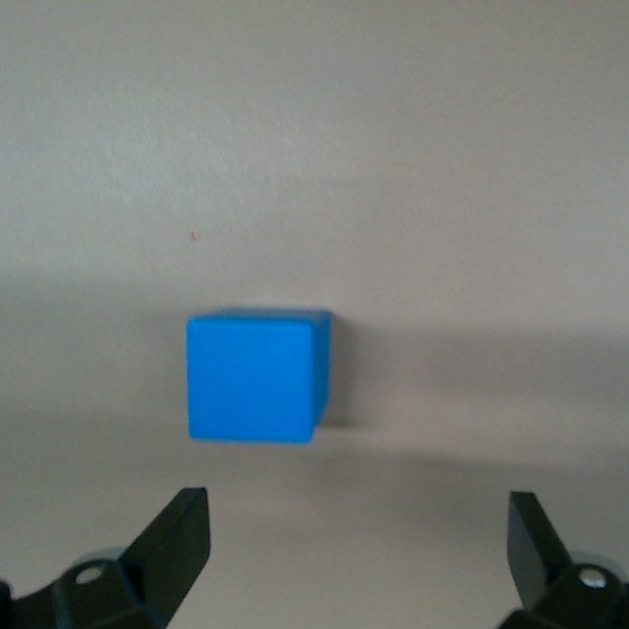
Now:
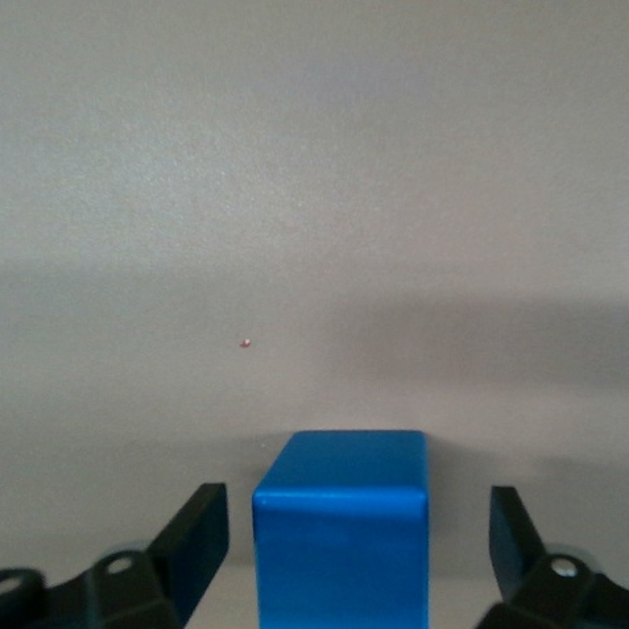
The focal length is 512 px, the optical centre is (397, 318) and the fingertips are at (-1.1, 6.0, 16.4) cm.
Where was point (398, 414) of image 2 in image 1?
[311, 296]
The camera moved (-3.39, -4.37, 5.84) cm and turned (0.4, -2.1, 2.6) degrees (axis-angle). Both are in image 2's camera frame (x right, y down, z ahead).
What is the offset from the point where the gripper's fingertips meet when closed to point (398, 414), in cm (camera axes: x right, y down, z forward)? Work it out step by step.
Same point in image 1: (311, 296)
Lens distortion: small
Without the rotation = (311, 296) rotated by (-0.4, 2.1, -2.6) degrees = (329, 303)
Shift in y = 303 - 414 = -111 px
Pixels from centre = 303 - 318 = -15 px
Depth = (focal length × move down - pixels from centre × move ahead) / shift = (512 × (-4.37) - (-15) × 5.84) / (-111) = (-2237.44 - (-87.6)) / (-111) = -2149.84 / (-111) = 19.4 cm
Right of the camera = (x - centre x) × depth / focal length = (398 - 397) × 19.4 / 512 = 0.0 cm
Down from the camera = (y - centre y) × depth / focal length = (414 - 318) × 19.4 / 512 = 3.6 cm
From the fingertips = (right, down, depth) - fingertips = (0.0, 3.6, 19.4) - (-1.1, 6.0, 16.4) = (1.1, -2.4, 3.0) cm
Is that point where the fingertips would close? no
